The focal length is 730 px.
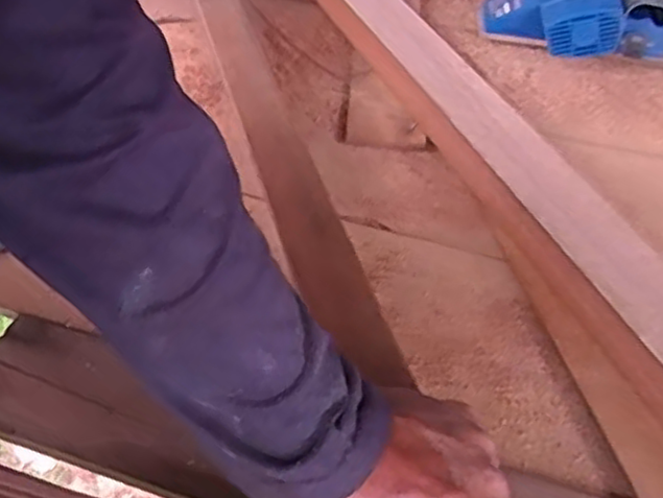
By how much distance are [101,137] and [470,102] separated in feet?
1.612

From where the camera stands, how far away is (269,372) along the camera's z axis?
31.2 centimetres

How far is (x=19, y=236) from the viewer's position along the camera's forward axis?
273 mm

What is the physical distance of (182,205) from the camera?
288 mm

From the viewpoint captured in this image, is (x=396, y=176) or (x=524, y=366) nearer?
(x=524, y=366)

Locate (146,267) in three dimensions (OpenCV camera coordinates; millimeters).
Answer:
(-73, 7, 284)

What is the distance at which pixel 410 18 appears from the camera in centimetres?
80.4

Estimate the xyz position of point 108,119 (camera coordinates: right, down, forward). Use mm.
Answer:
(-81, -47, 258)

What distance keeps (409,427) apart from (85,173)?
18.6 centimetres

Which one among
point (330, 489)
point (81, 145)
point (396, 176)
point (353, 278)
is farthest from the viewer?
point (396, 176)

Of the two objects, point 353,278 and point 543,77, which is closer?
point 353,278

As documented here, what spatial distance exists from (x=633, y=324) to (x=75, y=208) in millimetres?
401

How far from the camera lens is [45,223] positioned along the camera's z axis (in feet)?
0.877

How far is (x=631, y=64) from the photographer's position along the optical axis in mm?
848

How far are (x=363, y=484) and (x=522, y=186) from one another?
0.355 meters

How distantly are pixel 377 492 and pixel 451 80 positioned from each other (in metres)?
0.487

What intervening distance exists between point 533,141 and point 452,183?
8.0 cm

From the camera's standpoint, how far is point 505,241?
62.4 centimetres

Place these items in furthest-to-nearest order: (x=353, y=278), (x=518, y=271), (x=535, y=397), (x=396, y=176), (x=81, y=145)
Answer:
1. (x=396, y=176)
2. (x=518, y=271)
3. (x=535, y=397)
4. (x=353, y=278)
5. (x=81, y=145)

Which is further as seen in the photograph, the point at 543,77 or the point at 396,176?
the point at 543,77

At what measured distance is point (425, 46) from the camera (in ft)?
2.491

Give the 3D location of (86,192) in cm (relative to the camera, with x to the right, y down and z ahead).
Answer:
(-9.1, -2.1, 26.6)

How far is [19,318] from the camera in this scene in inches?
21.94
